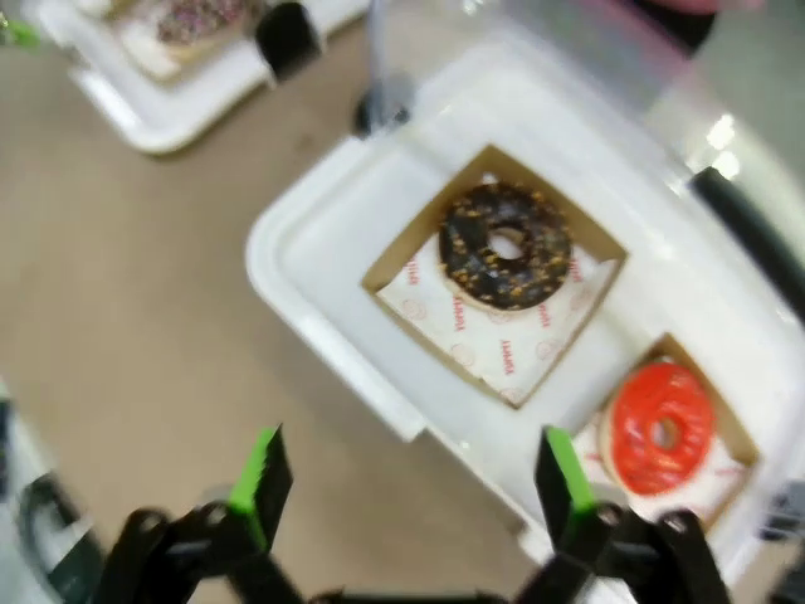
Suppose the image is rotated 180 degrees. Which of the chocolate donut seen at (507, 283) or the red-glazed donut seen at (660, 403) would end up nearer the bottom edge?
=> the chocolate donut
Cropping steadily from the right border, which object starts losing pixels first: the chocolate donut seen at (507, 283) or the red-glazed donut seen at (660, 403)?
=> the red-glazed donut
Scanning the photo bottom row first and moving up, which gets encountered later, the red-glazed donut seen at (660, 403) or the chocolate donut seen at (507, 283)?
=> the chocolate donut
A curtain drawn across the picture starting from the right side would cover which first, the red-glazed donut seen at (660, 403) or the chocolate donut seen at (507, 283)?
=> the red-glazed donut
